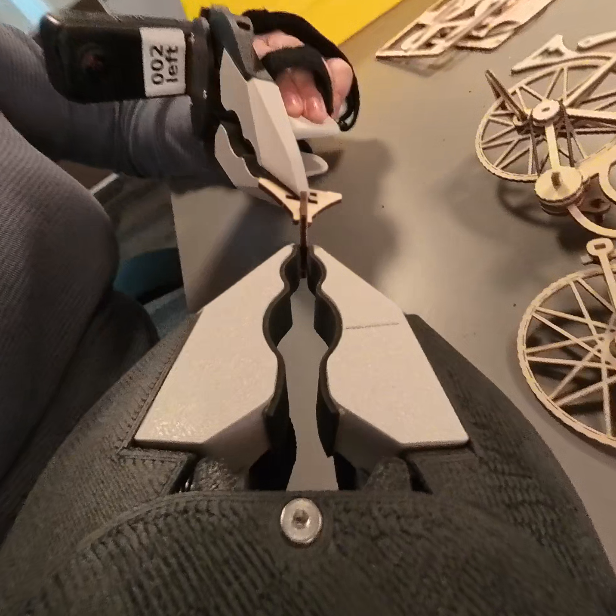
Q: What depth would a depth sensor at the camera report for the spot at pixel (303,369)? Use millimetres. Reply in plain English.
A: The camera is 191mm from the spot at pixel (303,369).
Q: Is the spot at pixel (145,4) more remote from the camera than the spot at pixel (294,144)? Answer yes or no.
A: Yes
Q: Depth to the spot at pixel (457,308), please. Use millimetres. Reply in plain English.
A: Close to 170mm.
